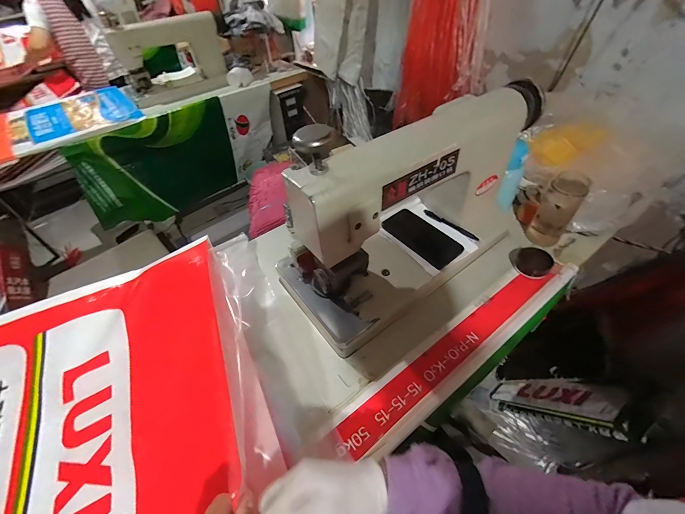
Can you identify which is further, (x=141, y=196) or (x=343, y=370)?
(x=141, y=196)

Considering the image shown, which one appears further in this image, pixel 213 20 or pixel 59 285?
pixel 213 20

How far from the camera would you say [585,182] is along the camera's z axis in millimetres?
590

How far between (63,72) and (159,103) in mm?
1152

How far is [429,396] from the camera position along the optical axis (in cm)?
48.3

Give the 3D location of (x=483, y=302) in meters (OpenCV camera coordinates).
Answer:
(0.269, 0.086, 0.586)

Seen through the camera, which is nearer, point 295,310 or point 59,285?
point 295,310

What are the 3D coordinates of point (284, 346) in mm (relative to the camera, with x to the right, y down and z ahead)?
(-106, 163, 560)

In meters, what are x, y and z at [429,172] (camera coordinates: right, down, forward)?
(0.135, -0.130, 0.476)

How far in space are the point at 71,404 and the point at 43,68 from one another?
7.602 feet

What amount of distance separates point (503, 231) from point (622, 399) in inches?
21.26

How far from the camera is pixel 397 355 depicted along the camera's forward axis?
1.743 feet

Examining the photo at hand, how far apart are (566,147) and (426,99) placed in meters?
0.502

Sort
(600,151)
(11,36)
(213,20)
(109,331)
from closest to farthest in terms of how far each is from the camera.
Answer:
(109,331)
(600,151)
(213,20)
(11,36)

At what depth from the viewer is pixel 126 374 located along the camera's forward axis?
0.467m

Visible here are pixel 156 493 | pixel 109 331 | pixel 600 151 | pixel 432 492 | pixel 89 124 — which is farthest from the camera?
pixel 89 124

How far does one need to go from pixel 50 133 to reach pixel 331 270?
136.7 centimetres

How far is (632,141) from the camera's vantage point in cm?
63.4

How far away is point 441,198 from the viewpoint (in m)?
0.646

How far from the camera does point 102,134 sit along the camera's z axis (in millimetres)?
1204

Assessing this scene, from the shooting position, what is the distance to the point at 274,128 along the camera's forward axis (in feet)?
5.528

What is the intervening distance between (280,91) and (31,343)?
1.407m

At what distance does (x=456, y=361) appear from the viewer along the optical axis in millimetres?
518
